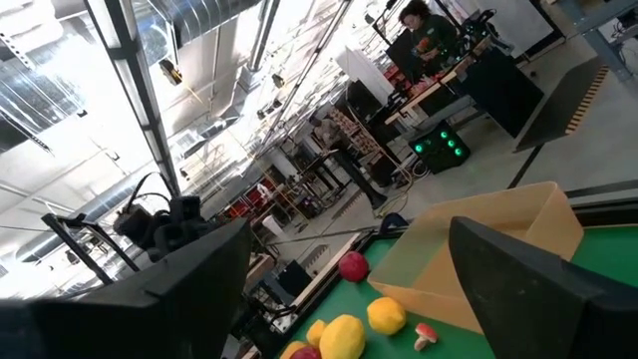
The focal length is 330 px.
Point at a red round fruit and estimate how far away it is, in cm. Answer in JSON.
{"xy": [353, 263], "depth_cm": 72.4}
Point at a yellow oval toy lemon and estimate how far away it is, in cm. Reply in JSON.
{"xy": [386, 312], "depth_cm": 47.5}
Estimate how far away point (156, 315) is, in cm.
6.0
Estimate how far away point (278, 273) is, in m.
2.75
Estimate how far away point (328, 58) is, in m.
5.25
